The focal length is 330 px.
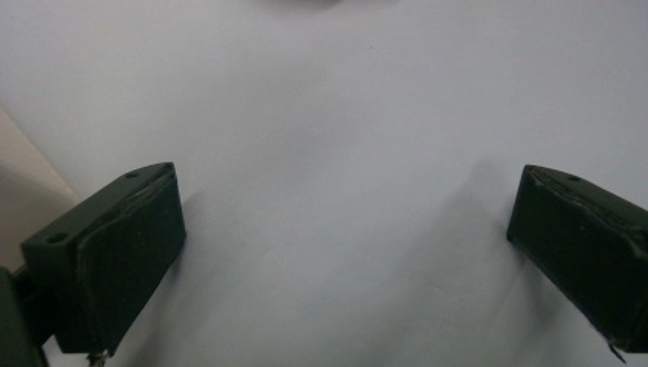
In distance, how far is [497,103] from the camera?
0.392ft

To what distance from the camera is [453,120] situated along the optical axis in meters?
0.115

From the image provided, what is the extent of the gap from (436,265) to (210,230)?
0.067 meters

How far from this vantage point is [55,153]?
105mm

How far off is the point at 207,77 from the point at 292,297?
3.25 inches

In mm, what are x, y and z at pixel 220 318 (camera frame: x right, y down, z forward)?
(-27, 36, 87)

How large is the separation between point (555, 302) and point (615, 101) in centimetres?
8.2

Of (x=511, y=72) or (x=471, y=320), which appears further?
(x=511, y=72)

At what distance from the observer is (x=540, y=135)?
11.5 cm

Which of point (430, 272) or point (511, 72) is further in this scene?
point (511, 72)

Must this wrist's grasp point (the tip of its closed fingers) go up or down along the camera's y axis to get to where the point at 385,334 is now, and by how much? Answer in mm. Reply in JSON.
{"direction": "down", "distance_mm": 33}

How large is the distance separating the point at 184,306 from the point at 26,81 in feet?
0.329

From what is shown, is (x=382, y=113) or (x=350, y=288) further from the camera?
(x=382, y=113)

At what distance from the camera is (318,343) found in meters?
0.085

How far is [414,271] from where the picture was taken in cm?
9.3

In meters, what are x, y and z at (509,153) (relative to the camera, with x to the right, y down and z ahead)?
(0.063, -0.010, 0.111)

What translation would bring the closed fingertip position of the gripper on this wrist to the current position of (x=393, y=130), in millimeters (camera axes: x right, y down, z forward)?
(13, -24, 0)

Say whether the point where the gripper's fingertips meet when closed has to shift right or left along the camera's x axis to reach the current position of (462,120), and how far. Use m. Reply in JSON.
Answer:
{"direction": "right", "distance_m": 0.038}

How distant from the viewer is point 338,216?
0.327 feet

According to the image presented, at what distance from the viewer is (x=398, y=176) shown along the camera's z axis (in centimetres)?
10.6

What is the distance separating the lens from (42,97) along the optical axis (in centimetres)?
11.3

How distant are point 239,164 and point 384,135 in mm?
49

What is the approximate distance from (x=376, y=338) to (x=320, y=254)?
0.087 feet

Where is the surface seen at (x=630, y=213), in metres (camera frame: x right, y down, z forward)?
(0.058, 0.006, 0.061)

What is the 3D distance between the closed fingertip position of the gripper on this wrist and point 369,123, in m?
0.028
